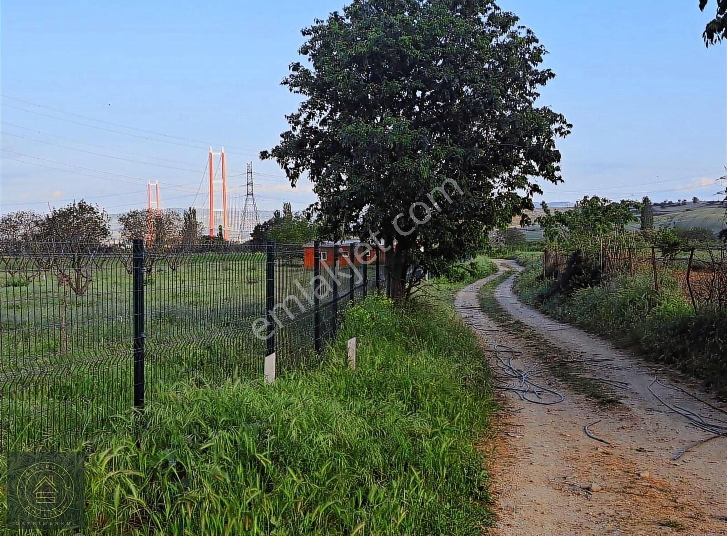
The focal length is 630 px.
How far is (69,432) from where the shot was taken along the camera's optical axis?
4.10 m

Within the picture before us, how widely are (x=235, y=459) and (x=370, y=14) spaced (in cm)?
1049

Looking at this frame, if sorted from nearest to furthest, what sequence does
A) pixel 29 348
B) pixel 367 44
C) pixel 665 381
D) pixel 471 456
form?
pixel 29 348, pixel 471 456, pixel 665 381, pixel 367 44

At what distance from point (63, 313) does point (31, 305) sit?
7.4 inches

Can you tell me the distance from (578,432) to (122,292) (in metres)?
4.93

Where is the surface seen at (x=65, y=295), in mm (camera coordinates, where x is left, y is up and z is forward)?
(1878, -173, 3955)

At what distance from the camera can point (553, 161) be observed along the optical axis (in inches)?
499

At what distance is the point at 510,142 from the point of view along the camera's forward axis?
12109 mm

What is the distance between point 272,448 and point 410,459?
1292 millimetres

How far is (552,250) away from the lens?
969 inches

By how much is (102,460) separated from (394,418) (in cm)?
264

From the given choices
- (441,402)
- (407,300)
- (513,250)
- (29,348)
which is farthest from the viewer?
(513,250)

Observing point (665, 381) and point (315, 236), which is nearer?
point (665, 381)

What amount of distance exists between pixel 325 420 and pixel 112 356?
1.70 meters

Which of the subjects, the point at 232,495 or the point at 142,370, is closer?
the point at 232,495

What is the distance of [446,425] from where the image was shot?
597 cm

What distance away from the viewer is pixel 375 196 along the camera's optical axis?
11.7 m

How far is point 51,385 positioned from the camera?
4.08 metres

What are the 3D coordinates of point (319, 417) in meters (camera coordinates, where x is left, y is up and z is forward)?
(0.36, -1.21, 5.07)

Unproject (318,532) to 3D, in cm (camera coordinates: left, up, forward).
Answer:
(28, -164, 390)

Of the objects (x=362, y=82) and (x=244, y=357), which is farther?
(x=362, y=82)

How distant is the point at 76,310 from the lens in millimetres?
3969

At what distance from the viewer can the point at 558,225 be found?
2244cm
